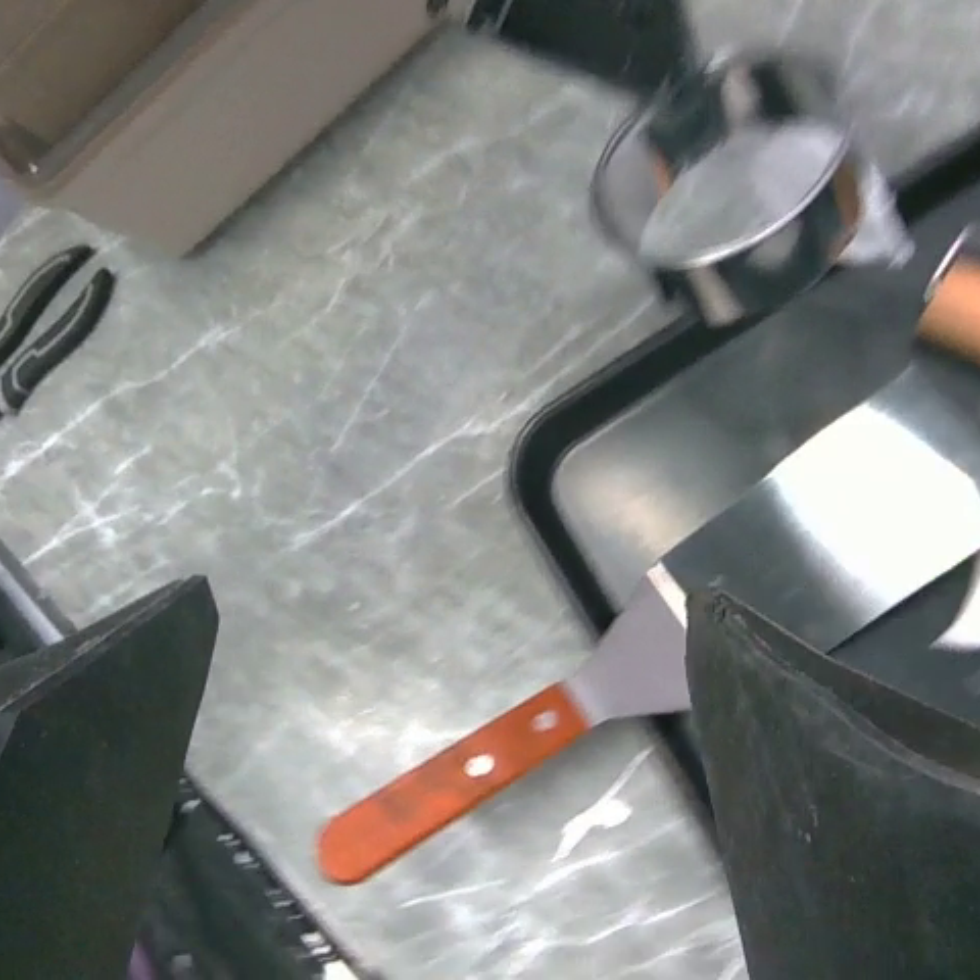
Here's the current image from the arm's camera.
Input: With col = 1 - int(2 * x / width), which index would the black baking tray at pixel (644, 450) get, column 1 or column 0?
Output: Column 0
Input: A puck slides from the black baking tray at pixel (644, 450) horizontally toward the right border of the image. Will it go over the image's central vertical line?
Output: No
